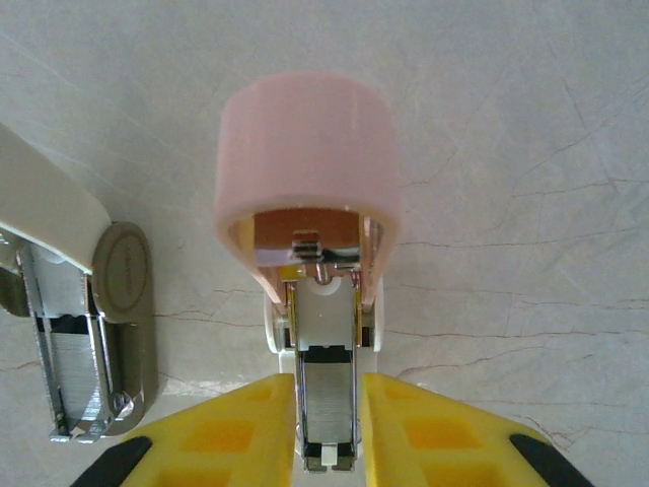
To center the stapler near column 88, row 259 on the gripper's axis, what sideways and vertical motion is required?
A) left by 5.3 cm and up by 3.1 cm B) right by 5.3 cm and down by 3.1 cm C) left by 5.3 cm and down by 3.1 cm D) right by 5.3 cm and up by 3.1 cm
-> A)
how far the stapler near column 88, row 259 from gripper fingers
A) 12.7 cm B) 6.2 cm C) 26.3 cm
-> B)
